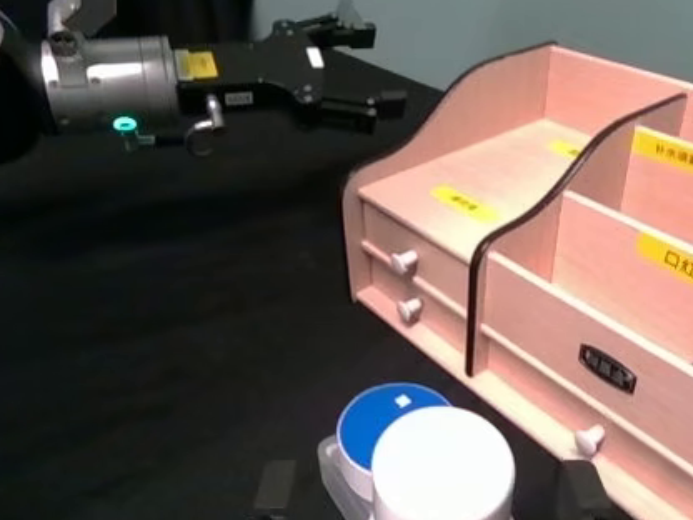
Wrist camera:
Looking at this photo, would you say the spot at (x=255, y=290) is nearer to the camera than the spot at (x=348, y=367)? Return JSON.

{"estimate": false}

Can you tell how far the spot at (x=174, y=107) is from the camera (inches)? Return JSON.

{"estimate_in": 16.8}

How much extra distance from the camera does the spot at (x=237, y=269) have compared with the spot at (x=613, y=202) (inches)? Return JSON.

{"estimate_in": 4.5}

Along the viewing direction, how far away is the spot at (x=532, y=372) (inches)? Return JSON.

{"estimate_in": 13.2}

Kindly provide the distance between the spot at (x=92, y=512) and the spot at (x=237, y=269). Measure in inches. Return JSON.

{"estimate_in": 8.1}

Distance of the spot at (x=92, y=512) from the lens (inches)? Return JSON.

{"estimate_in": 12.9}

